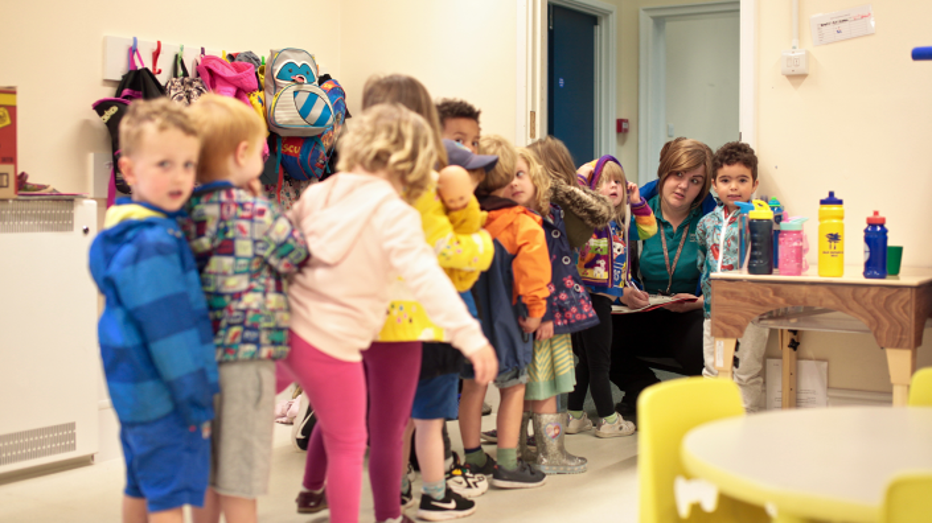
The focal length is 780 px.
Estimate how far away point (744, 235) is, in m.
2.518
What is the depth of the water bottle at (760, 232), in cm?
239.1
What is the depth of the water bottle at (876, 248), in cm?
219.1
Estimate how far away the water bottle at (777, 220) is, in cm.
260.4
